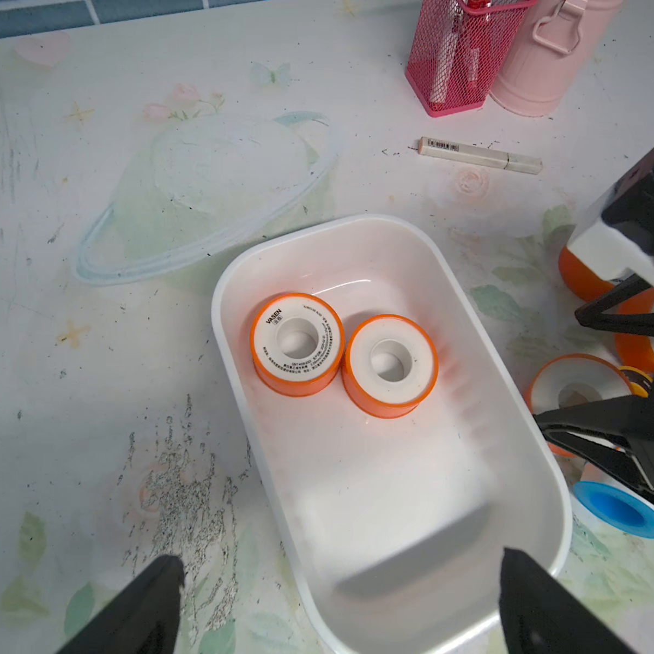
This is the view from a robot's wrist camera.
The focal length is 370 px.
In standard image pixel coordinates, would the check x(the orange-flanged sealing tape spool located at (392,352)) > x(the blue spool located at (610,502)) pass?
No
If the screen darkens row by row starting at the top, which of the orange-flanged sealing tape spool located at (392,352) or the blue spool located at (610,502) goes dark first?
The orange-flanged sealing tape spool
